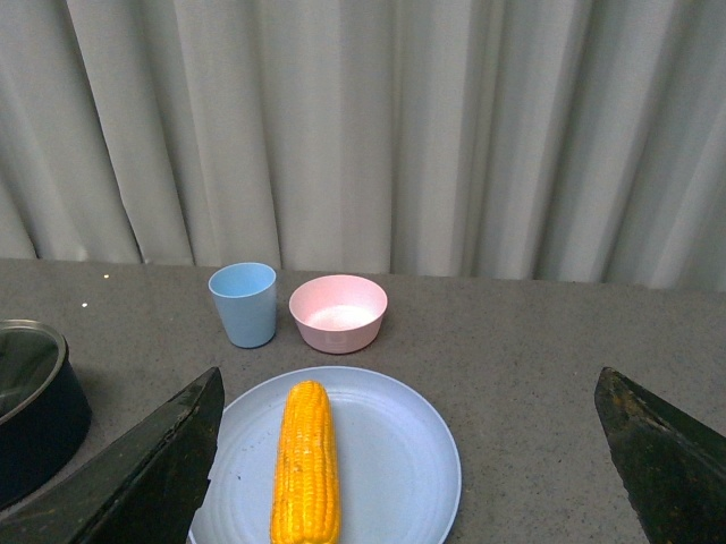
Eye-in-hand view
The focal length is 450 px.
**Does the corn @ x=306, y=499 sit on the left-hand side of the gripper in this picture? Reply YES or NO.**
YES

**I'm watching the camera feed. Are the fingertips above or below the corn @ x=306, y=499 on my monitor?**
In the image, the fingertips are above the corn @ x=306, y=499.

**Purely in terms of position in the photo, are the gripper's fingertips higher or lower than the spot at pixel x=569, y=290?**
In the photo, the gripper's fingertips appear lower than the spot at pixel x=569, y=290.

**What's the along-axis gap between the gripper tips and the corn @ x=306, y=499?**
About 12.2 cm along the axis.

